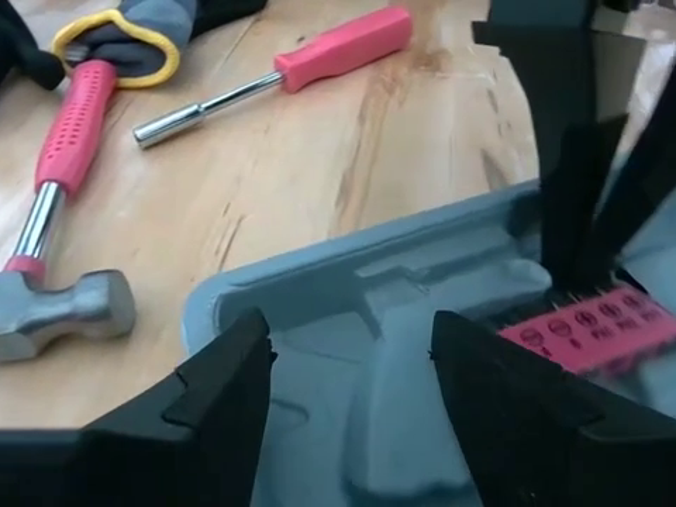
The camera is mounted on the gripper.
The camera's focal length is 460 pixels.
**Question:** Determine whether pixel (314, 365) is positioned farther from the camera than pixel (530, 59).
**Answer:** yes

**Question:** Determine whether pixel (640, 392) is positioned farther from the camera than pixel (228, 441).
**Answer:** yes

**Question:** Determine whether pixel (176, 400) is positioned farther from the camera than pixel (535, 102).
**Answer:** no

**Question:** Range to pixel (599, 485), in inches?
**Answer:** 2.2

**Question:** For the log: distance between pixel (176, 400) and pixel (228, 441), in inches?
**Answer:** 0.5

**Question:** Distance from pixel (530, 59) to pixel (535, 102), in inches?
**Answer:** 0.4

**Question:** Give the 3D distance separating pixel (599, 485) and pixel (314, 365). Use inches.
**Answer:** 3.5

